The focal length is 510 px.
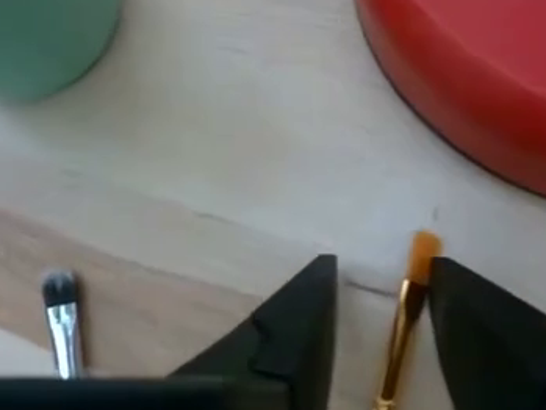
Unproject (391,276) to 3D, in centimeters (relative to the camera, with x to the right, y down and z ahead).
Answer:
(2.6, 1.6, 11.0)

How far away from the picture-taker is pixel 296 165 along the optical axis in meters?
0.123

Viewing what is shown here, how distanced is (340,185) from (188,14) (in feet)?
0.218

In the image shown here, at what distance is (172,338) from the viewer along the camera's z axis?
123 mm

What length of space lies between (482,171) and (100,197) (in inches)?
3.75

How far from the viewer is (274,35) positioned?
133mm

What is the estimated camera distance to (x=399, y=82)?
11.3 cm

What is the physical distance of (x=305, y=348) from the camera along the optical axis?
68 mm

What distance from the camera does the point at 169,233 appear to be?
129 millimetres

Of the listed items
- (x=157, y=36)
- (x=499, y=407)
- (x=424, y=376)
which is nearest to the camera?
(x=499, y=407)

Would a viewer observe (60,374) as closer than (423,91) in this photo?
No

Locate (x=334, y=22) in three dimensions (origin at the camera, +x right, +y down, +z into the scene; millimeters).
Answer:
(16, -47, 129)

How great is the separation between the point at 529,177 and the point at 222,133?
7.4cm

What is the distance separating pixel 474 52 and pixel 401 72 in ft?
0.072

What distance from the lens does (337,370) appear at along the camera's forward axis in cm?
11.0

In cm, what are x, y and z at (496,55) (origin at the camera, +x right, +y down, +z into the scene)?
(4.1, -2.7, 8.8)

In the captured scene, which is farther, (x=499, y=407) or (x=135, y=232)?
(x=135, y=232)

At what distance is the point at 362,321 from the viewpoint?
11.0cm

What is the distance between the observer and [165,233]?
130 millimetres

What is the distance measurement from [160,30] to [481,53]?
9.1cm

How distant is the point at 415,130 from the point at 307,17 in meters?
0.043

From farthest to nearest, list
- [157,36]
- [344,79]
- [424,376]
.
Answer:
[157,36]
[344,79]
[424,376]

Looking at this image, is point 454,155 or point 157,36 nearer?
point 454,155
